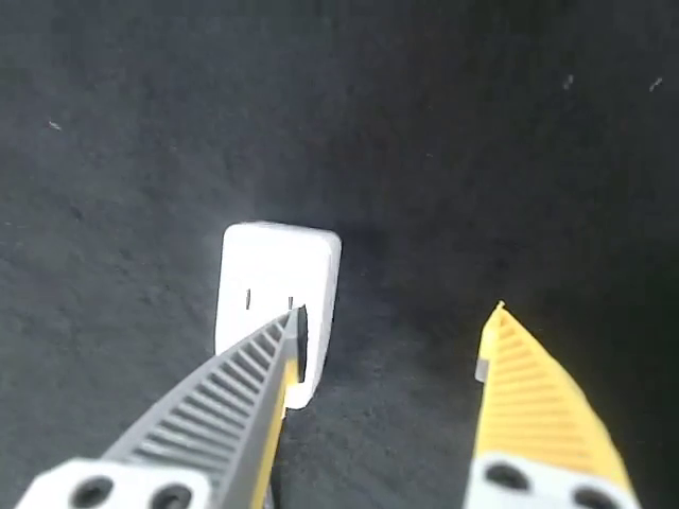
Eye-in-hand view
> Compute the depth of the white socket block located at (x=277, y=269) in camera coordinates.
From the viewpoint of this photo, the white socket block located at (x=277, y=269) is 137 millimeters away.
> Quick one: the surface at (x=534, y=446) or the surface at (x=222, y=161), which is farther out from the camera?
For the surface at (x=222, y=161) versus the surface at (x=534, y=446), the deeper object is the surface at (x=222, y=161).
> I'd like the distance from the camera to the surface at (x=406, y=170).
The z-distance from the camera to the surface at (x=406, y=170) is 141 millimeters.
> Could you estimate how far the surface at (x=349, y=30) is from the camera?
Looking through the camera, the surface at (x=349, y=30) is about 140 millimeters away.
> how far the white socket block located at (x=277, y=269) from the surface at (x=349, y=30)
The segment joining the white socket block located at (x=277, y=269) and the surface at (x=349, y=30) has a length of 72 millimeters.
